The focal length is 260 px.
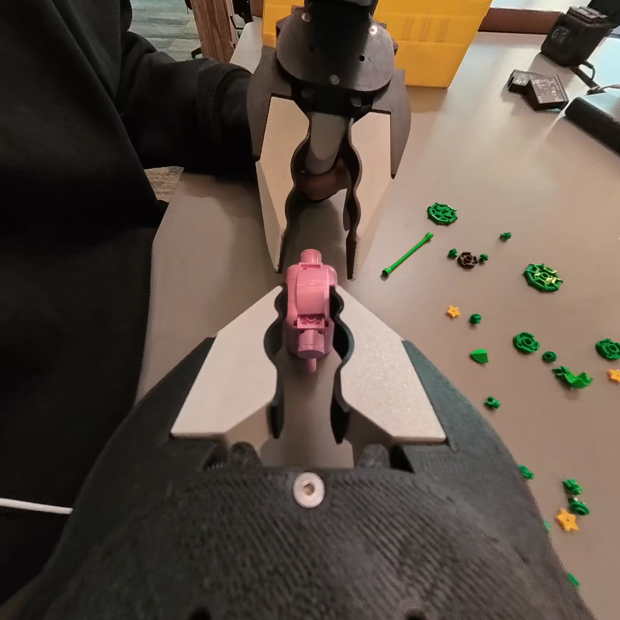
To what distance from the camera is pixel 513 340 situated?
201mm

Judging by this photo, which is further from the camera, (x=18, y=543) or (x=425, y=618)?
(x=18, y=543)

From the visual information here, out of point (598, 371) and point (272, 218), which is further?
point (598, 371)

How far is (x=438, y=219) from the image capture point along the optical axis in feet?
0.842

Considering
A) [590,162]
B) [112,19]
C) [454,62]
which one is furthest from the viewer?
[454,62]

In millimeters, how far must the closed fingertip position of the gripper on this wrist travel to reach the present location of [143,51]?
301

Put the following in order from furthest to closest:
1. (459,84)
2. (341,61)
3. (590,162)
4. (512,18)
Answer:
(512,18) → (459,84) → (590,162) → (341,61)

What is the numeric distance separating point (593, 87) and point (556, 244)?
409 mm

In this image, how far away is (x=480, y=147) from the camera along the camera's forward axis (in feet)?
1.073

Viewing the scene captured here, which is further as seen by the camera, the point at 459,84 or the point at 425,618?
the point at 459,84

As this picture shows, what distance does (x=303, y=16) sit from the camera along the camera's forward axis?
0.155 metres

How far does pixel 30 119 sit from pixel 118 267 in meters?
0.091

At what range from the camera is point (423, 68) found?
0.380 meters

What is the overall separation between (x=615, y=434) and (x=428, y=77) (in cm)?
48.3

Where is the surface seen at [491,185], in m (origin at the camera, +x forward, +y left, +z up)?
(0.292, -0.203, 0.140)

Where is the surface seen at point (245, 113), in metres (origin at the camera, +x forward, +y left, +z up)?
(0.239, 0.059, 0.180)

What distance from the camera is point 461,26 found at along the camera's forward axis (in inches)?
13.28

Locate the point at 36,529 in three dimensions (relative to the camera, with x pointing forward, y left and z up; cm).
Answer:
(12.1, 12.7, -10.2)

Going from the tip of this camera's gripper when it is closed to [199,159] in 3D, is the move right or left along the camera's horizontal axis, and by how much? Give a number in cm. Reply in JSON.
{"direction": "left", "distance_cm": 11.6}

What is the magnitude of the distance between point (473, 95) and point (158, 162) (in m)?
0.458

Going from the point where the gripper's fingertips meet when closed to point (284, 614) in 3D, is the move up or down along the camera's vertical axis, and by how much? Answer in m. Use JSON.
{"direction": "down", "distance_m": 0.058}

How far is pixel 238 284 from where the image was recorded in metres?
0.219

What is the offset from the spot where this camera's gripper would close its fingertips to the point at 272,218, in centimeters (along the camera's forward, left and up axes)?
(-0.2, 2.2, 3.8)

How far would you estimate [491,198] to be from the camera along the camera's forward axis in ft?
0.922

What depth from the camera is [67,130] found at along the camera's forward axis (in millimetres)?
166

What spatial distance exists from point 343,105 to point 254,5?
0.604m

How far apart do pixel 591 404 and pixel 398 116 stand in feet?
0.757
